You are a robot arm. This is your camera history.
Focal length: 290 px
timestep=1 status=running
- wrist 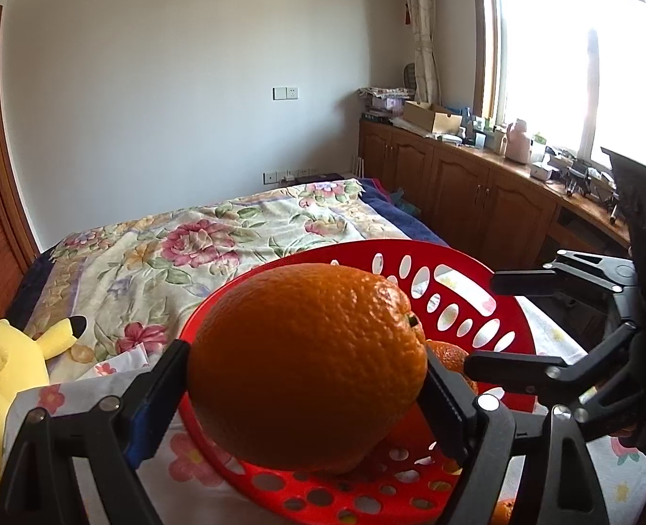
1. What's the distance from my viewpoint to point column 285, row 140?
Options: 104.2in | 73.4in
73.4in
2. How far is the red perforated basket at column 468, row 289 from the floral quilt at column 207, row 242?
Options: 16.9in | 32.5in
32.5in
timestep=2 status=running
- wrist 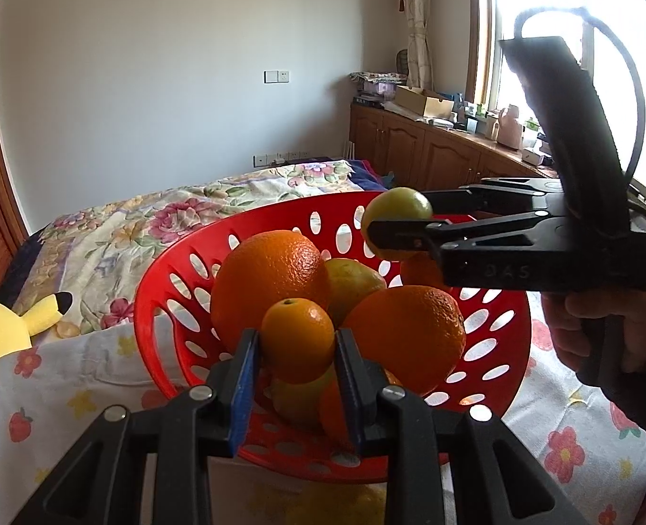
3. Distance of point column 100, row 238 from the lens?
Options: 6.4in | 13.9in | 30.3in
30.3in
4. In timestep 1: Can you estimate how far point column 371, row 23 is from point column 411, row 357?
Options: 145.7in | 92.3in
92.3in
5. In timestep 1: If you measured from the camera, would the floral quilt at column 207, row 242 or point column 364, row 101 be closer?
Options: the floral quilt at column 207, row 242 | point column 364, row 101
the floral quilt at column 207, row 242
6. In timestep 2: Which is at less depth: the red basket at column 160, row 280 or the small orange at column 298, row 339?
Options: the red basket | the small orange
the small orange
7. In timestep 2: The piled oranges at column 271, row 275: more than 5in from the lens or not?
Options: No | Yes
Yes
